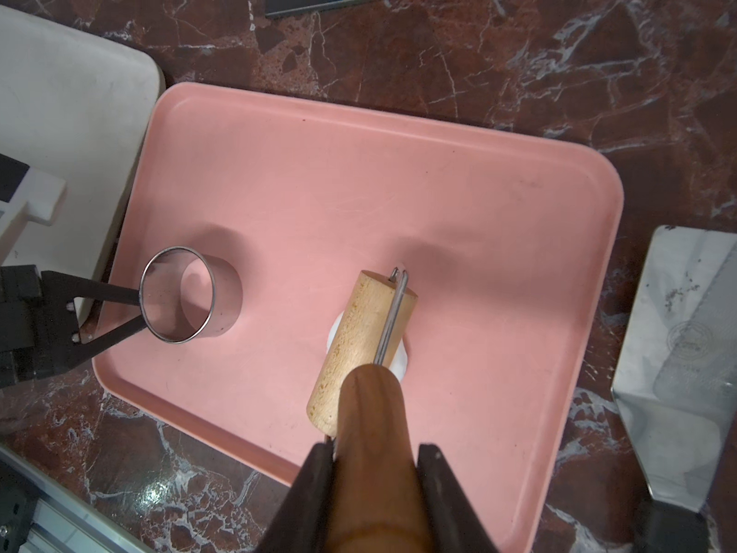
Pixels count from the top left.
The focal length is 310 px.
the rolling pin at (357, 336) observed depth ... 18.0 cm
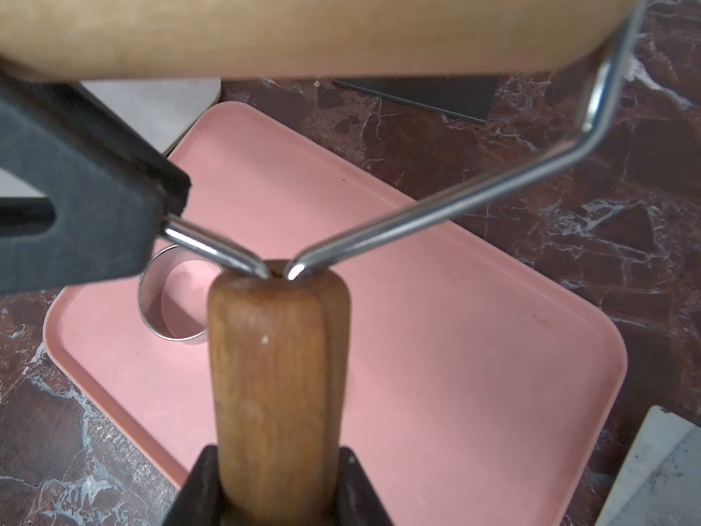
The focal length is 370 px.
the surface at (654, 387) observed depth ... 30.8 cm
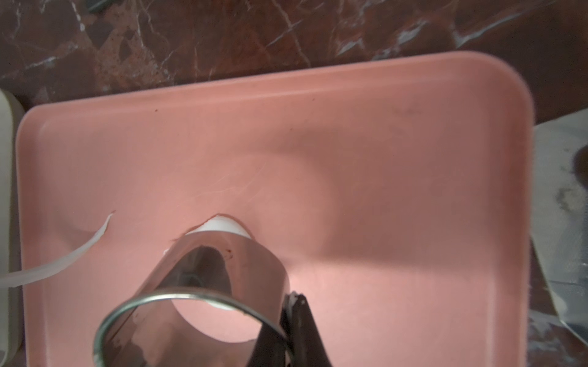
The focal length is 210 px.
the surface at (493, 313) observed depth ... 11.5 cm
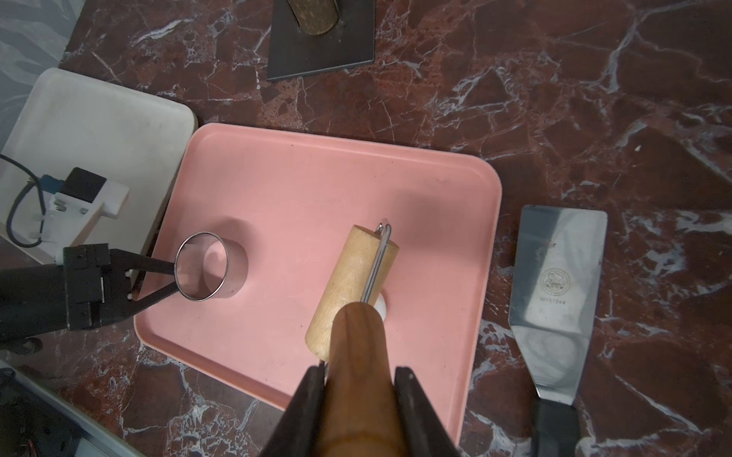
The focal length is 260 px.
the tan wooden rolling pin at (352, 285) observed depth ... 18.1 cm
